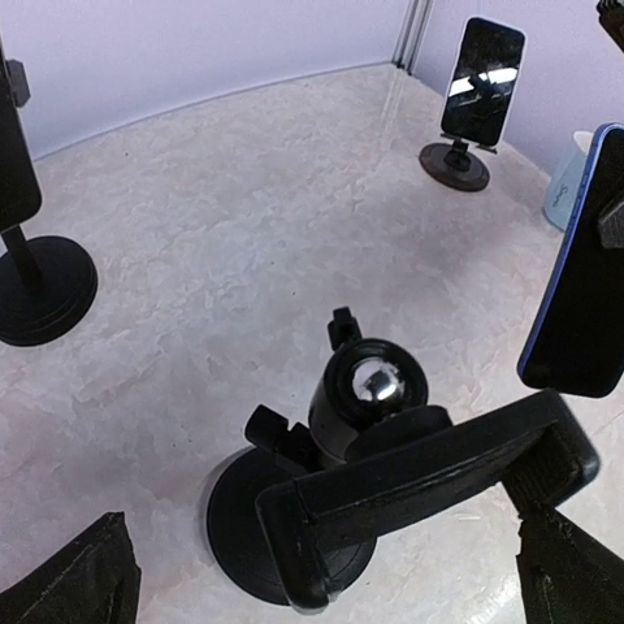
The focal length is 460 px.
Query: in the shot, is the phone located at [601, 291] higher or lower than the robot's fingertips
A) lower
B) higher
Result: B)
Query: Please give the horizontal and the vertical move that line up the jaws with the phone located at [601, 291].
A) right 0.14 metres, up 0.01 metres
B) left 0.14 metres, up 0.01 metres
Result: A)
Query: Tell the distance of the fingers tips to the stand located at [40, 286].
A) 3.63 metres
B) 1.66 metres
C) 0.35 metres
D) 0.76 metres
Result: C)
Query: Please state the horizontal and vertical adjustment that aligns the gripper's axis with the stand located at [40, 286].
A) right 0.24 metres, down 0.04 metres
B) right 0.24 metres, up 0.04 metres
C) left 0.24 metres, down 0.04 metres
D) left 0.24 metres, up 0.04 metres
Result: C)
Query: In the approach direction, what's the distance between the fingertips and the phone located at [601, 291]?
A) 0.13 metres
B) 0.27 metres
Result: A)
